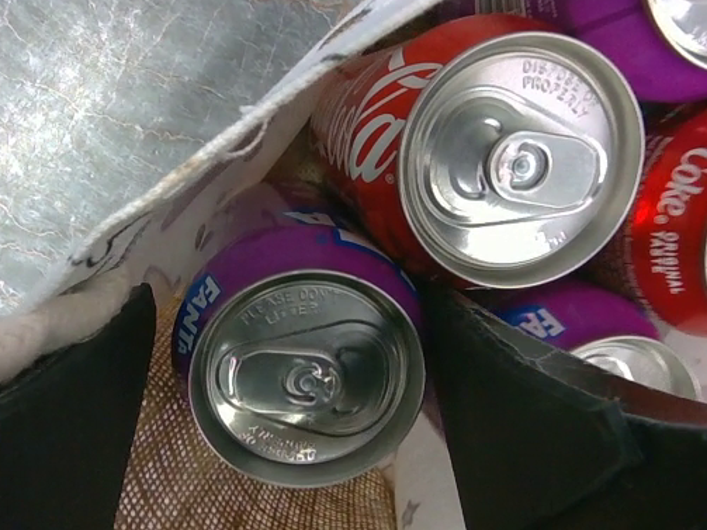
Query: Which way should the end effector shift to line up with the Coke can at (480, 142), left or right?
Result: right
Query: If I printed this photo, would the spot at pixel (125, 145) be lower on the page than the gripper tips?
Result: No.
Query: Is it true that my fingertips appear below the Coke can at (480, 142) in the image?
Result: Yes.
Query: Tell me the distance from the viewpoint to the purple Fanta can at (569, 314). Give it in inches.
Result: It's 5.2 inches away.
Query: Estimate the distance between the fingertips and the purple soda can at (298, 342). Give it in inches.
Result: Estimated at 1.3 inches.
